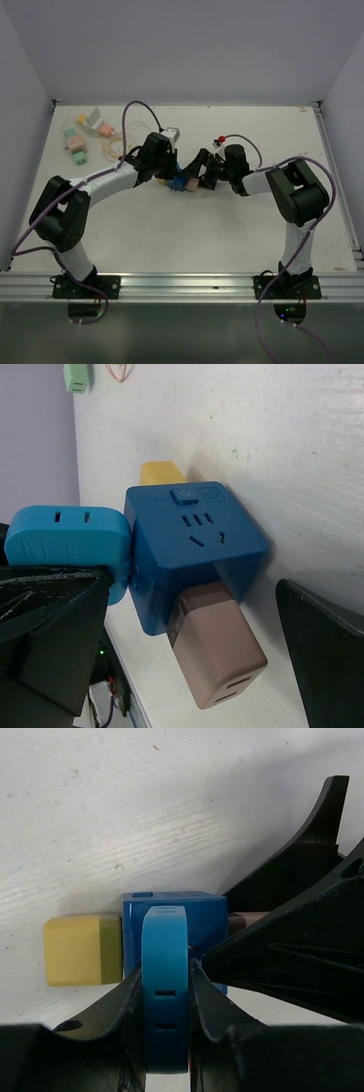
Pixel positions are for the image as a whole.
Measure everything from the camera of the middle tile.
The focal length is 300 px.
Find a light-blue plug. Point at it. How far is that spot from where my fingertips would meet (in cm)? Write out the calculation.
Where the fingertips would meet: pixel (192, 586), depth ≈ 14.9 cm
Light-blue plug: pixel (68, 542), depth ≈ 13.5 cm
Forward = object depth - fingertip depth = 13.5 - 14.9 = -1.4 cm
Right of the fingertips ≈ -5.6 cm
Down from the fingertips ≈ -2.2 cm
Straight-line distance = √(forward² + right² + down²) = √((-1.4)² + (-5.6)² + (-2.2)²) = 6.2 cm
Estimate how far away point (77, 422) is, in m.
0.552
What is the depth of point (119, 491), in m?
0.379
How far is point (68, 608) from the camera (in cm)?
10.4
